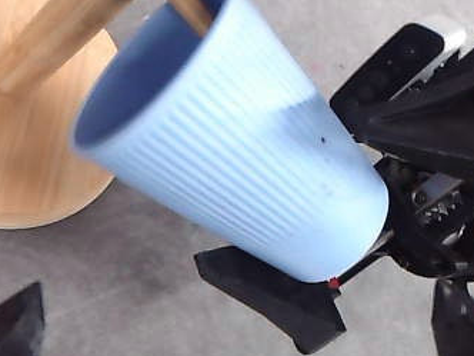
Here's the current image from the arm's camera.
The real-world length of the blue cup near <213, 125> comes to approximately 12.0 centimeters.
